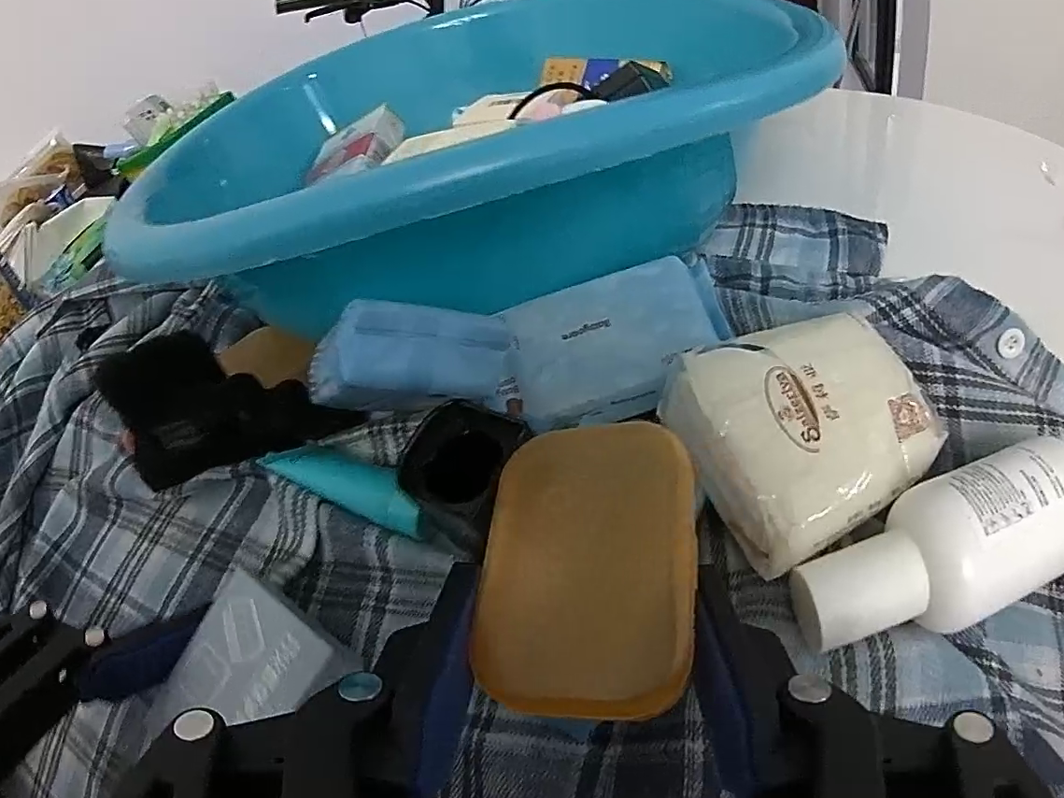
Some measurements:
### Suppose a camera move to centre the teal tube is too small. Which side of centre will the teal tube still be on, left or right?
Left.

### Does moving the teal tube rightward, as the camera sees it, eat into the gap between it and the orange plastic lid?
Yes.

